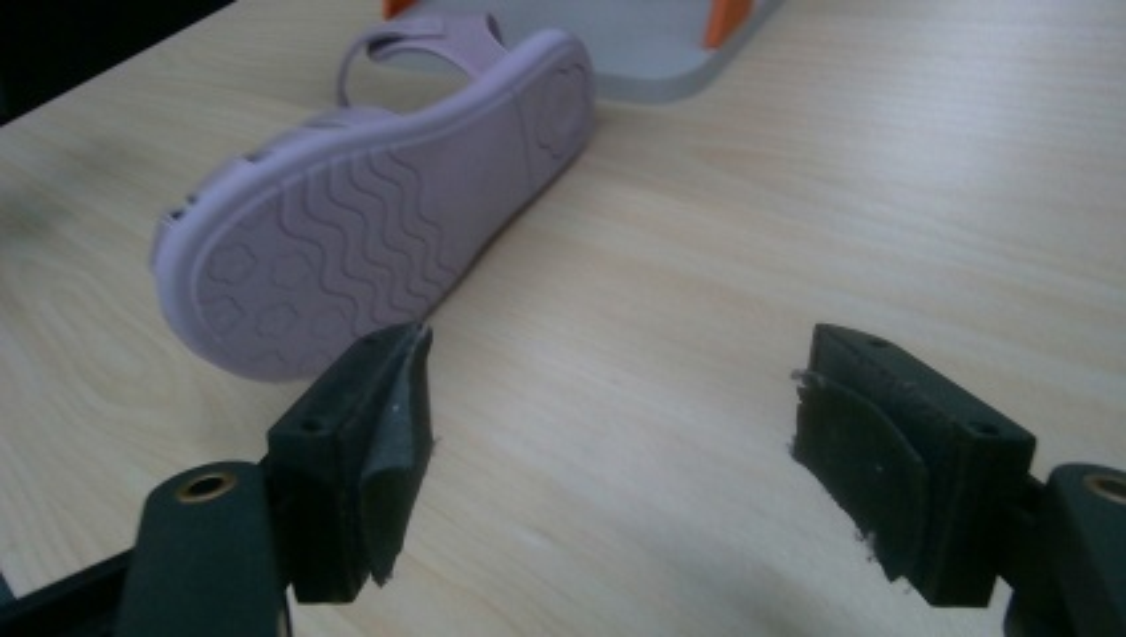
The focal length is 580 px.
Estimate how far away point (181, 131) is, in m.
0.366
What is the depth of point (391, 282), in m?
0.181
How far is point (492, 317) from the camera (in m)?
0.198
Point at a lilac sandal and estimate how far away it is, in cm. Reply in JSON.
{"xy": [317, 245], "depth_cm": 15.8}
